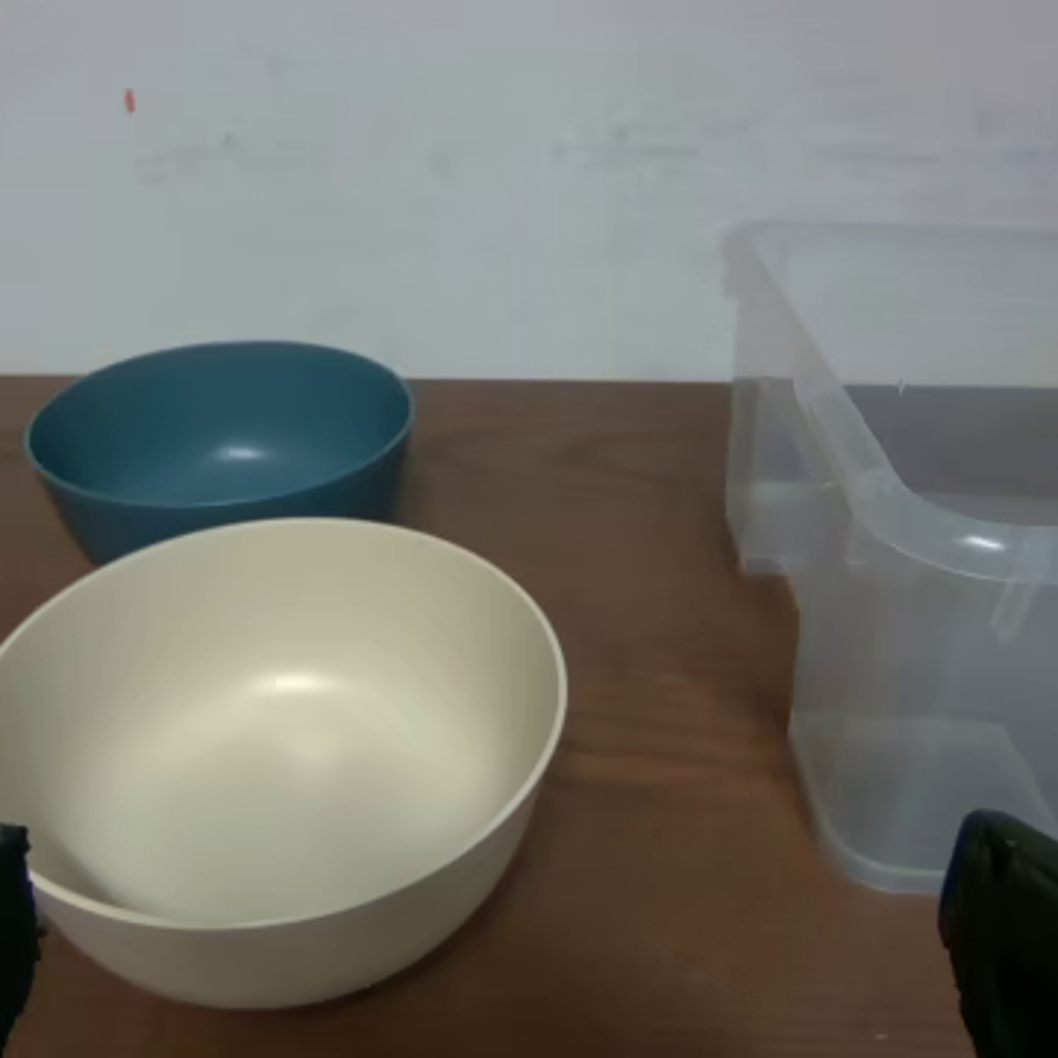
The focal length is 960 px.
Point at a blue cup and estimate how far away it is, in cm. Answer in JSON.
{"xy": [233, 430], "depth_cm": 48.2}
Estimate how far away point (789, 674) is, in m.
0.36
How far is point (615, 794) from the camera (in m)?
0.31
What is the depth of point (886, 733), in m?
0.24
